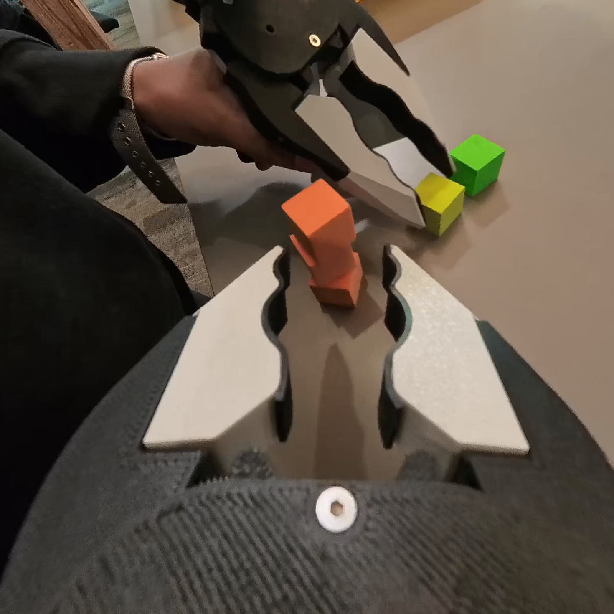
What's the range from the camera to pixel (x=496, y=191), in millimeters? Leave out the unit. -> 215
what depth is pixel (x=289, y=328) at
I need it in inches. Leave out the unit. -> 9
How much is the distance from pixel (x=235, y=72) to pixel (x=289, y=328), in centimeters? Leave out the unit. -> 14
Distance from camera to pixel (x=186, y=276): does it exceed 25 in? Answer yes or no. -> yes
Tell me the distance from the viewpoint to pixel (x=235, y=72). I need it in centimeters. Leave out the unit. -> 15
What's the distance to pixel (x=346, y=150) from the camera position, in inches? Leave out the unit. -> 7
